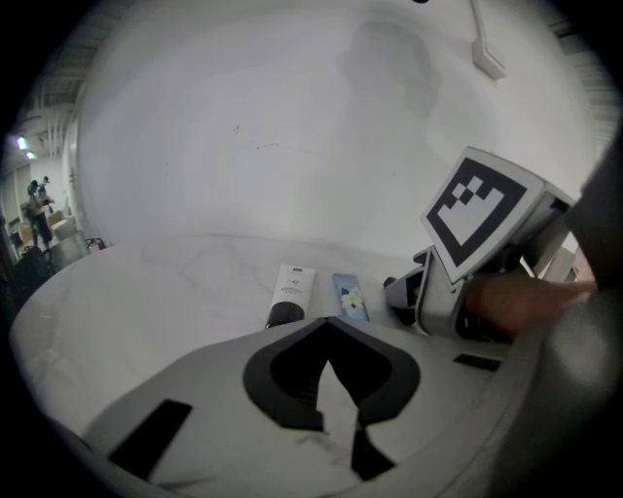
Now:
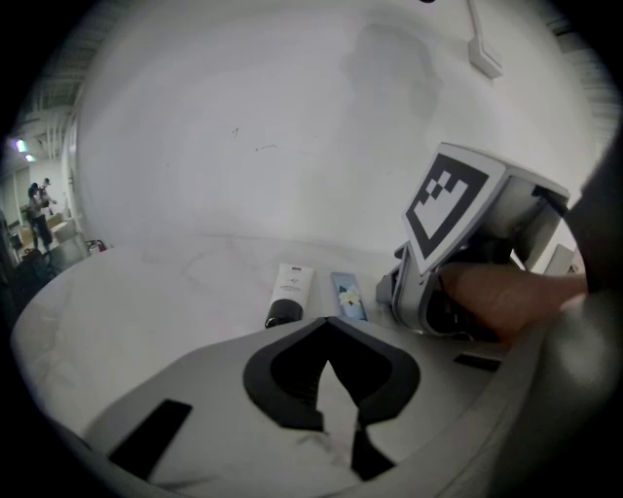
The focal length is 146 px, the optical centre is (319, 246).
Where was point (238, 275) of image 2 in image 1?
[237, 276]
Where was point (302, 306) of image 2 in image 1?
[303, 309]
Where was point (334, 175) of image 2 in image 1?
[335, 175]
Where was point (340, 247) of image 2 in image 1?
[341, 248]
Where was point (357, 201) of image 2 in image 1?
[359, 201]
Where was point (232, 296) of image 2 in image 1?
[231, 297]
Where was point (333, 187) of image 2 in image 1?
[334, 187]
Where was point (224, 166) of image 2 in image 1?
[224, 165]
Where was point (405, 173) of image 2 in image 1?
[407, 173]
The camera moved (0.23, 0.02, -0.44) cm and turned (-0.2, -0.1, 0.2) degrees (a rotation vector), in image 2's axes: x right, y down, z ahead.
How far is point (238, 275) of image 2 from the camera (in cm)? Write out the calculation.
In image 1: (237, 276)
Lens distortion: too large to triangulate
Depth ≈ 18.4 cm
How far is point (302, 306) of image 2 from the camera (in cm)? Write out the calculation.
In image 1: (303, 309)
Lens distortion: small
With the camera's turn undone = (303, 309) rotated by (0.2, 0.1, -0.2) degrees = (304, 308)
Shift in x = 304 − 302 = 2 px, too small to triangulate
Depth ≈ 13.8 cm
